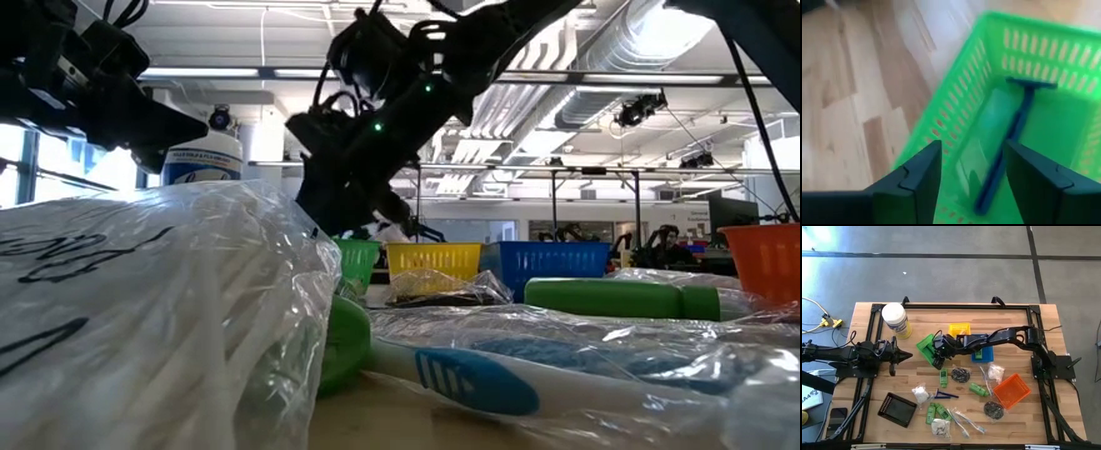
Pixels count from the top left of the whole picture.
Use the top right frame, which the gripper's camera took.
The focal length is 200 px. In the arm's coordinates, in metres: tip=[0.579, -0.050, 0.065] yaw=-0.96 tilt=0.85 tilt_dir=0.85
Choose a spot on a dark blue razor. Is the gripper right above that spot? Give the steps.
Dark blue razor: at (1013, 134)
Going straight down, the gripper lands at: (987, 166)
Offset right in the picture ≈ 0.022 m
Offset up in the picture ≈ 0.023 m
Picture right, in the arm's axes = (cos(yaw), sin(yaw)) = (cos(-0.96), sin(-0.96)) = (0.574, -0.819)
Picture up, in the arm's axes = (-sin(yaw), cos(yaw)) = (0.819, 0.574)
Move = offset right * picture right + offset up * picture up = 0.022 * (0.574, -0.819) + 0.023 * (0.819, 0.574) = (0.031, -0.005) m
Target = tip + move = (0.579, -0.050) + (0.031, -0.005) = (0.610, -0.055) m
Length of the move = sqrt(0.031^2 + (-0.005)^2) = 0.031 m
Lined up (within 0.02 m)? 0.031 >= 0.02, so no
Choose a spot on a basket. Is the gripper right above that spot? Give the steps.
Basket: at (1046, 78)
Going straight down, the gripper lands at: (987, 166)
Offset right in the picture ≈ 0.052 m
Offset up in the picture ≈ 0.066 m
Picture right, in the arm's axes = (cos(yaw), sin(yaw)) = (cos(-0.96), sin(-0.96)) = (0.574, -0.819)
Picture up, in the arm's axes = (-sin(yaw), cos(yaw)) = (0.819, 0.574)
Move = offset right * picture right + offset up * picture up = 0.052 * (0.574, -0.819) + 0.066 * (0.819, 0.574) = (0.084, -0.005) m
Target = tip + move = (0.579, -0.050) + (0.084, -0.005) = (0.663, -0.055) m
Length of the move = sqrt(0.084^2 + (-0.005)^2) = 0.084 m
Lined up (within 0.02 m)? 0.084 >= 0.02, so no
